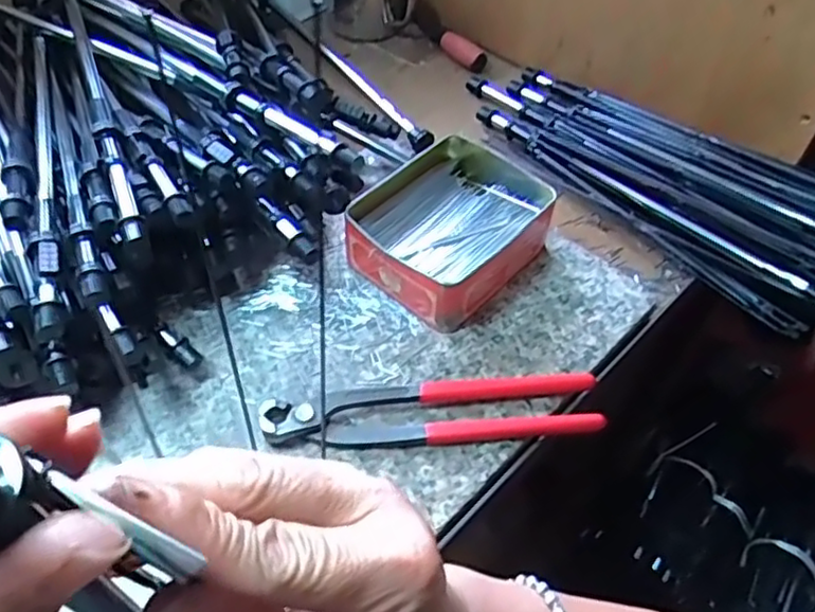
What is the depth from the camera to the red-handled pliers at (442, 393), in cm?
41.0
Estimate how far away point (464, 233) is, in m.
0.457
